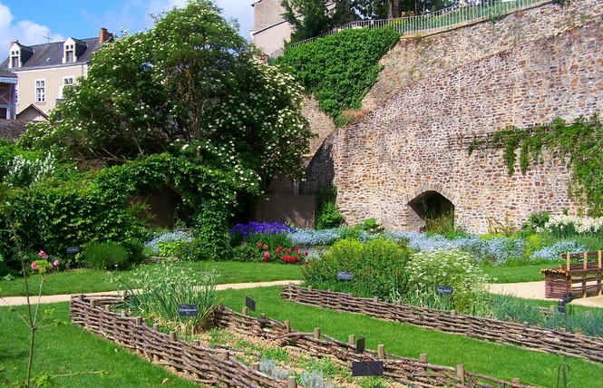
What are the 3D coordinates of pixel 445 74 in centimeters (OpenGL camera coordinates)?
(469, 388, -2117)

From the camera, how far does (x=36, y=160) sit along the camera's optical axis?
18.5m

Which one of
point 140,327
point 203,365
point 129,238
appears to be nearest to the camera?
point 203,365

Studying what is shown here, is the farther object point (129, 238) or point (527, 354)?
point (129, 238)

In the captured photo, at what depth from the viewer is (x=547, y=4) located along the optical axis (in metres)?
22.8

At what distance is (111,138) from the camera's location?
21.4 metres

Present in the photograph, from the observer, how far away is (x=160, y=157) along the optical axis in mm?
16859

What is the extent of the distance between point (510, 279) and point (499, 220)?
21.6 feet

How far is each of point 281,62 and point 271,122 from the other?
7955 millimetres

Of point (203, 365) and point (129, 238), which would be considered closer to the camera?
point (203, 365)

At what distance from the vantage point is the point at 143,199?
2159cm

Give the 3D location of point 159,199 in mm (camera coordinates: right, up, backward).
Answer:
(-4837, -200, -22094)

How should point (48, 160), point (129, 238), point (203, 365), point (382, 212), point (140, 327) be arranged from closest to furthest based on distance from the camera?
point (203, 365)
point (140, 327)
point (129, 238)
point (48, 160)
point (382, 212)

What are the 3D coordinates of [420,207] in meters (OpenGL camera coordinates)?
(4.12, -0.46, -22.53)

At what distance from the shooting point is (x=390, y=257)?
33.3 ft

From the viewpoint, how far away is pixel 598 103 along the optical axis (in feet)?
57.1

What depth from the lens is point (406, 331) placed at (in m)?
8.34

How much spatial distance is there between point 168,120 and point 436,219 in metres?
9.61

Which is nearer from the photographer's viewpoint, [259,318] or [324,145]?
[259,318]

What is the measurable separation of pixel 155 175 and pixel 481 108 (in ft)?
33.3

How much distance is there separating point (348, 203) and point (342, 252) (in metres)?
13.3

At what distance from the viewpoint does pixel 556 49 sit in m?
18.4

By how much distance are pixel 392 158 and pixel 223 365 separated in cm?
1749
